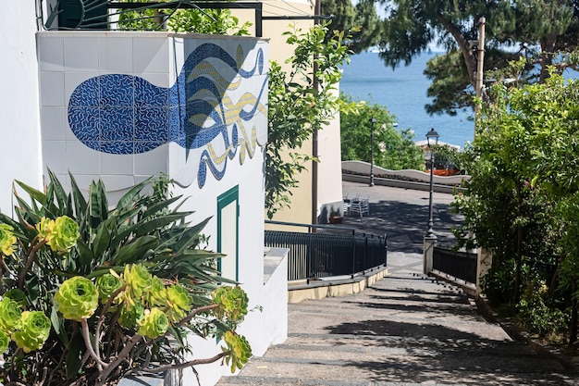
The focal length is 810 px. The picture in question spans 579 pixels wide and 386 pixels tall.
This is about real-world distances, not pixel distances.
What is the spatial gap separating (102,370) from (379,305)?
39.7 ft

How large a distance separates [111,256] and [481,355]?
22.4 feet

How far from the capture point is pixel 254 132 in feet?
28.8

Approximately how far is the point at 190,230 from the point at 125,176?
0.82 meters

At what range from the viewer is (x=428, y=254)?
2331cm

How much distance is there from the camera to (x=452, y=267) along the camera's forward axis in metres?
20.5

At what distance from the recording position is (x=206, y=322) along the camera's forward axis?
217 inches

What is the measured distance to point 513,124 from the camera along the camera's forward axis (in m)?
11.4

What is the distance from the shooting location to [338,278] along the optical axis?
17.3 metres

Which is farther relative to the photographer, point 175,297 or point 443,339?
point 443,339

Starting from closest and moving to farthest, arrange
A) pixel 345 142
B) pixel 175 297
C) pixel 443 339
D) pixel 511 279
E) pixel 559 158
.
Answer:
pixel 175 297
pixel 559 158
pixel 443 339
pixel 511 279
pixel 345 142

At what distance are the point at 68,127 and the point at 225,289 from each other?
1992 mm

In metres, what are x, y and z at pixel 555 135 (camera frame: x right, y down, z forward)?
(3.28, -0.71, 10.00)

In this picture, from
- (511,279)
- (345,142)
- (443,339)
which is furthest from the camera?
(345,142)

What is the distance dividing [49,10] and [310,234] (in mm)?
10570

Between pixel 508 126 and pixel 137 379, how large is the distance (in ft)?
28.7

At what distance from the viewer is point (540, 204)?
529 inches

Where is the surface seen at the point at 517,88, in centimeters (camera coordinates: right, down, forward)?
(368, -169, 1309)

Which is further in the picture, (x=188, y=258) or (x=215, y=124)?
(x=215, y=124)

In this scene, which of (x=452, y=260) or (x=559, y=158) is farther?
(x=452, y=260)

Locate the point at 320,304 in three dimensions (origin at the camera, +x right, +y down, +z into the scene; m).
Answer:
(0.58, 2.09, 15.25)

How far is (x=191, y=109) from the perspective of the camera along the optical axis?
6086mm

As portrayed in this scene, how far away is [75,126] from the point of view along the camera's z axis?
5414 mm
